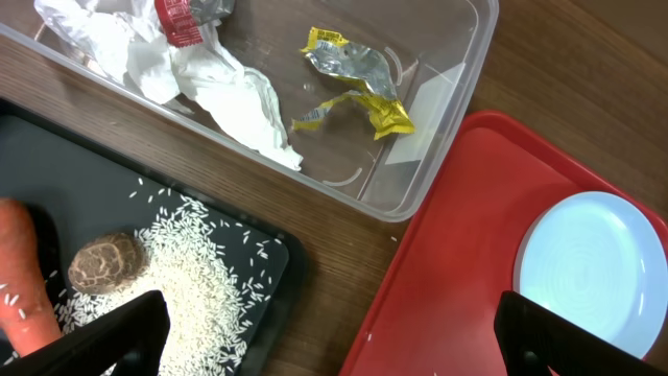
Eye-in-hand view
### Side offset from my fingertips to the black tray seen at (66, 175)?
left by 8 in

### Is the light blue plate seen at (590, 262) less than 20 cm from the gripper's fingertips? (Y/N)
N

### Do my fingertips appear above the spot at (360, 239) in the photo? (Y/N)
N

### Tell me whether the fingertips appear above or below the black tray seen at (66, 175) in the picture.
below

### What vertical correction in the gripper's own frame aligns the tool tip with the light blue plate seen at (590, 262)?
down by 6 in

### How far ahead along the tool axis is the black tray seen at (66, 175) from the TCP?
approx. 6 in

